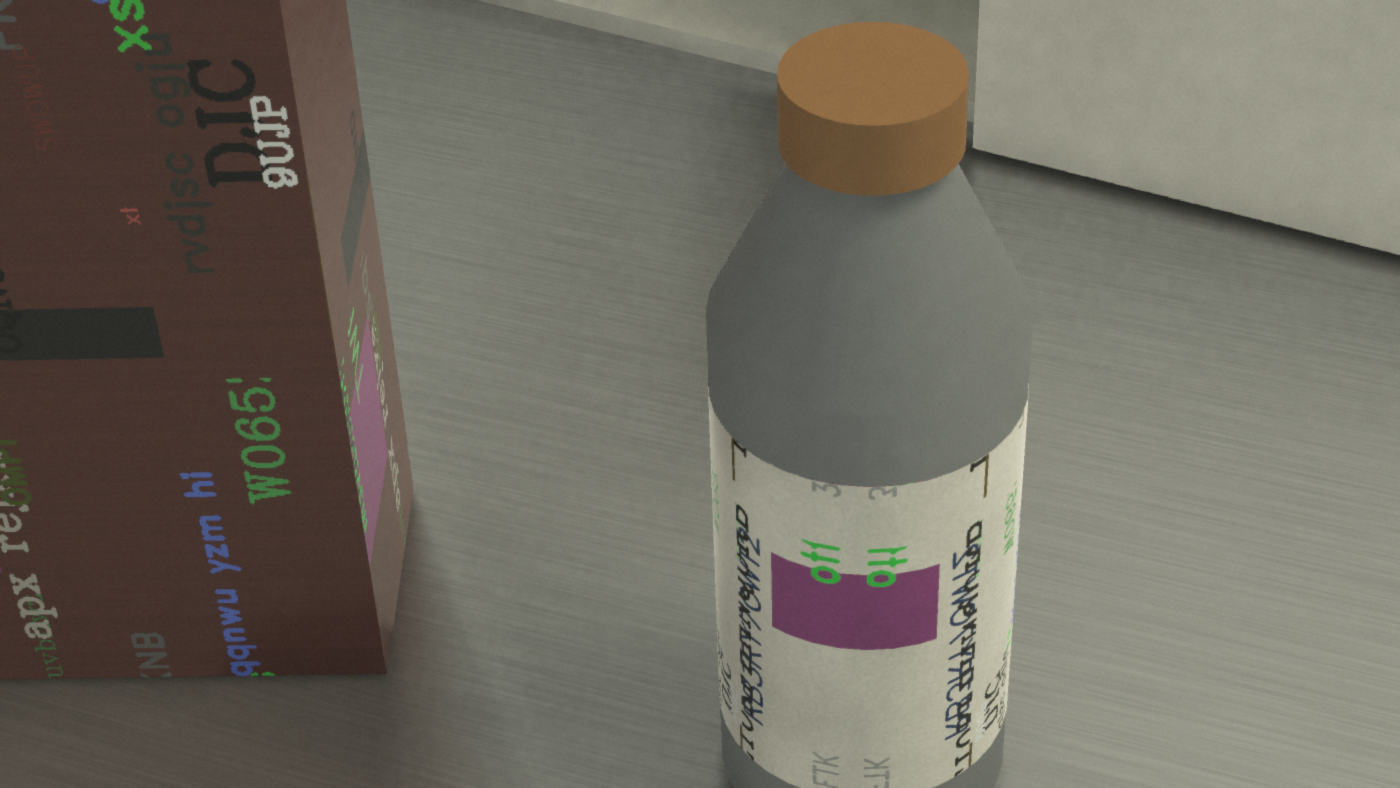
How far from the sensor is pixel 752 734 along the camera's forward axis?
46.3 centimetres

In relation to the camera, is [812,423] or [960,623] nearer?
[812,423]

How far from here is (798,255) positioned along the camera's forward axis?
1.306 ft

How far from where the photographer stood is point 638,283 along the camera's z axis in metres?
0.61

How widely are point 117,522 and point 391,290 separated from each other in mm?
141

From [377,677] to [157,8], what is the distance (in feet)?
0.52

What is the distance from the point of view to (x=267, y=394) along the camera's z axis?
46.0 centimetres

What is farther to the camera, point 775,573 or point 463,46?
point 463,46

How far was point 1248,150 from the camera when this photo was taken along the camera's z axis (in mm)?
603

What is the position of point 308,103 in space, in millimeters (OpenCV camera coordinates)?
(-67, -50, 431)

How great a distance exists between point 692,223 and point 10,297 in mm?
217

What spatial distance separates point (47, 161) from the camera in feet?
1.40

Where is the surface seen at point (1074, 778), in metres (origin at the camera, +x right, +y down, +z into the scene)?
(0.072, 0.074, 0.481)

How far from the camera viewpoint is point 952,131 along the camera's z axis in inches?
15.25

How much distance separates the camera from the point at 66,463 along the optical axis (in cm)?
47.1

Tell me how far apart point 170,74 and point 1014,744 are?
0.21m

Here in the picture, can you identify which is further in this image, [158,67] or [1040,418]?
[1040,418]
